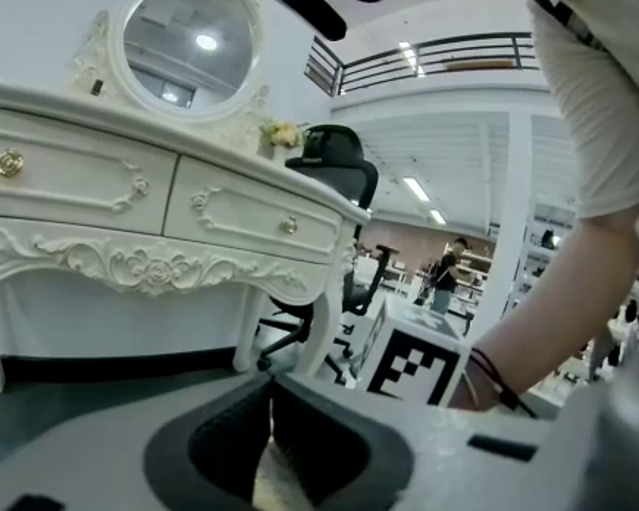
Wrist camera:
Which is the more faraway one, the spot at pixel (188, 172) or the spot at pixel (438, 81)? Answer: The spot at pixel (438, 81).
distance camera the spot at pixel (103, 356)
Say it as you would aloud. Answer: Forty-eight centimetres.
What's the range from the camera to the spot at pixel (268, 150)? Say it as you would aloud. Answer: Seventy-six centimetres.
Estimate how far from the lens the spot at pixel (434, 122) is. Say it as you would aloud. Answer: Two hundred thirty-eight centimetres.
